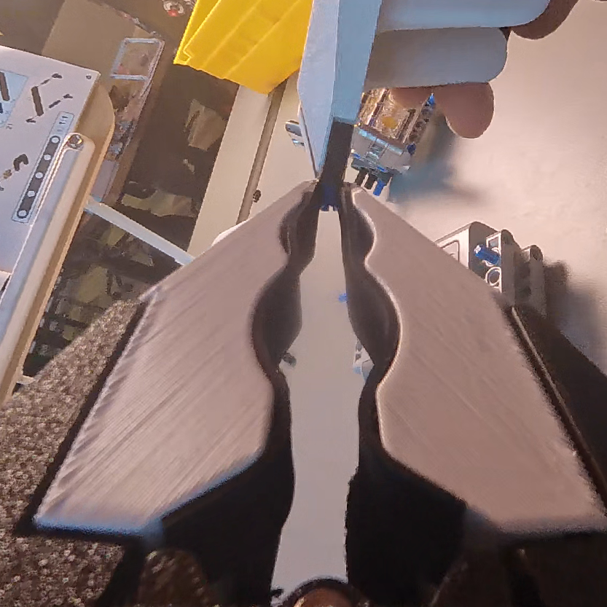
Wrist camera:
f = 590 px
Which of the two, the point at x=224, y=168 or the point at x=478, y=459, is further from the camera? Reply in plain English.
Of the point at x=224, y=168 and the point at x=478, y=459, the one sitting further away is the point at x=224, y=168.
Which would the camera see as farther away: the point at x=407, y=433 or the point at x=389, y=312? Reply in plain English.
Measured from the camera, the farther of the point at x=407, y=433 and the point at x=389, y=312 is the point at x=389, y=312.
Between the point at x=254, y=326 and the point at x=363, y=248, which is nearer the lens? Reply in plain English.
Looking at the point at x=363, y=248 and the point at x=254, y=326, what sits nearer the lens is the point at x=254, y=326.
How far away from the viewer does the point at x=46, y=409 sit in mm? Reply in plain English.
The depth of the point at x=46, y=409 is 81 millimeters.
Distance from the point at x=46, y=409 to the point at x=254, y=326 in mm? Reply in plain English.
The estimated distance from the point at x=46, y=409 to the point at x=254, y=326 is 31 millimeters.
